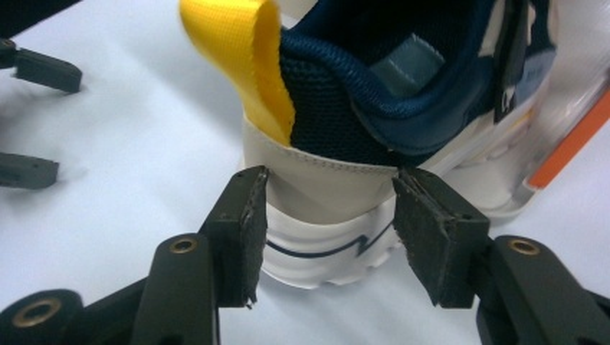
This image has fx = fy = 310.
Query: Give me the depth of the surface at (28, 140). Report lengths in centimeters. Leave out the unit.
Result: 23.6
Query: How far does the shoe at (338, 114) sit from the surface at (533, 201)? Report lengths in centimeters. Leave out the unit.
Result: 13.4
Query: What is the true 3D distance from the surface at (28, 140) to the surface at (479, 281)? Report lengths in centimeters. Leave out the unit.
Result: 30.4
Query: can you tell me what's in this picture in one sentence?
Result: a close-up of the heel of a white and navy shoe with a yellow pull tab, between two black gripper fingers over a white surface.
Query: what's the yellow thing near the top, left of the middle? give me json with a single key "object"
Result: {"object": "heel pull tab of a shoe"}
